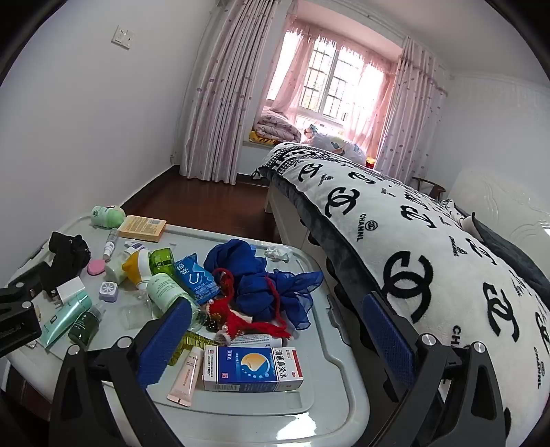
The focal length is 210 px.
### i need the depth for the point at (110, 139)
(Unit: m) Digits only.
0.707

### How long would a straight line from the point at (273, 253) to the point at (169, 213) be? (Unit: m) Digits only.
1.138

### How far from the camera would you say the point at (109, 289) is? (Unit: m) Digits only.
0.256

### the depth at the point at (395, 128)? (Unit: m) Digits only.
1.960

